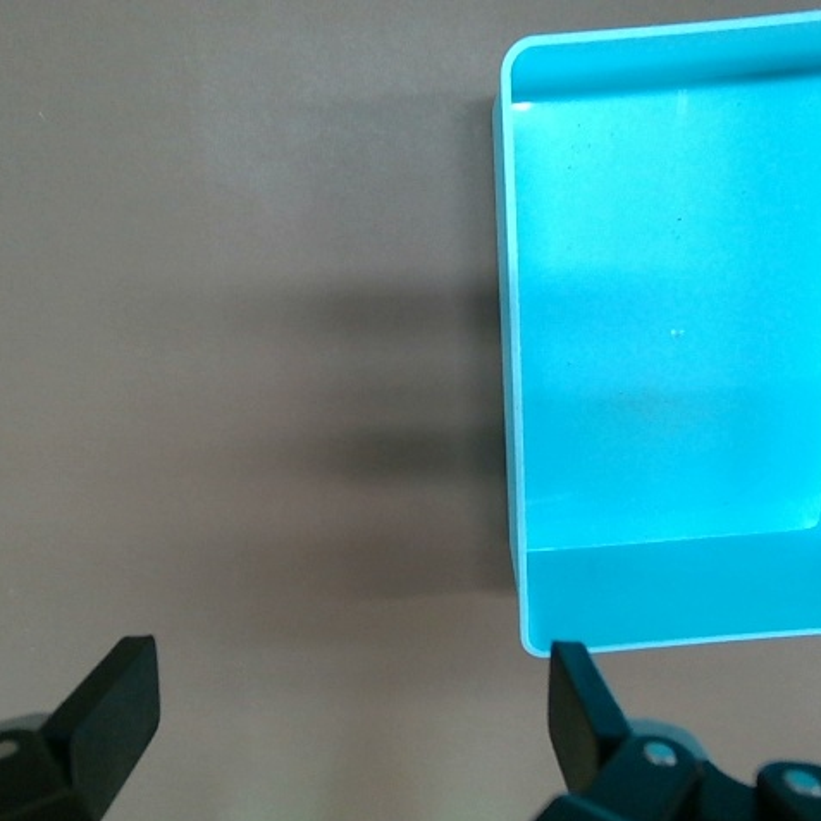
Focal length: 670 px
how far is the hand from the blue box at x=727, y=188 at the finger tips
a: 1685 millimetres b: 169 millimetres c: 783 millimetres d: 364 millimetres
d
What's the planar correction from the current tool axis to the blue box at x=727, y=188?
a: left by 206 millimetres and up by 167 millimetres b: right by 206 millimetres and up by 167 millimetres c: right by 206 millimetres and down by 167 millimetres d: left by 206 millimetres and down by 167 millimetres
b
